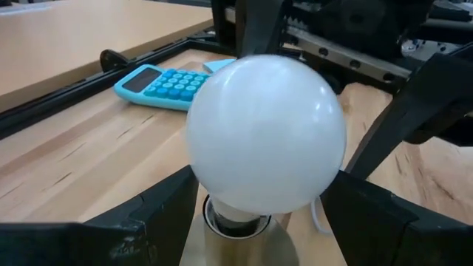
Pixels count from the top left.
1. For the shortest reach from an image edge to the blue calculator, should the arm enter from the right or left edge?
left
2. A rope from the camera is just long enough to reach the bulb. Would it reach the blue calculator too?
no
3. If this photo were rotated a quarter turn counterclockwise, would the bulb end up below or above the blue calculator?
above
4. If two balls were rolled at equal speed straight from the camera, one to the bulb and one to the blue calculator, which object would be hit later, the blue calculator or the bulb?
the blue calculator
5. If you crop this photo a little at a time from the bottom edge, which of the bulb or the blue calculator gets cut off first?
the bulb
